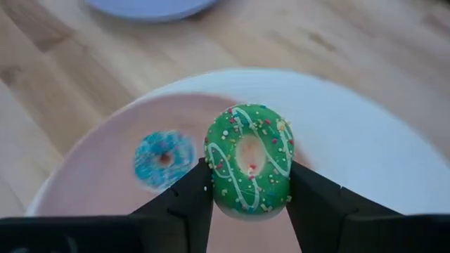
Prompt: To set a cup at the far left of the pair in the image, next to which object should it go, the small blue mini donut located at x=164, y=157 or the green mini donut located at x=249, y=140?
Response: the small blue mini donut

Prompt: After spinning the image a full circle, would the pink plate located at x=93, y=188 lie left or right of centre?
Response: left

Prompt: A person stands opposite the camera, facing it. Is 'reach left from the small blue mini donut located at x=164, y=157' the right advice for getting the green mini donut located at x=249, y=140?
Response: yes

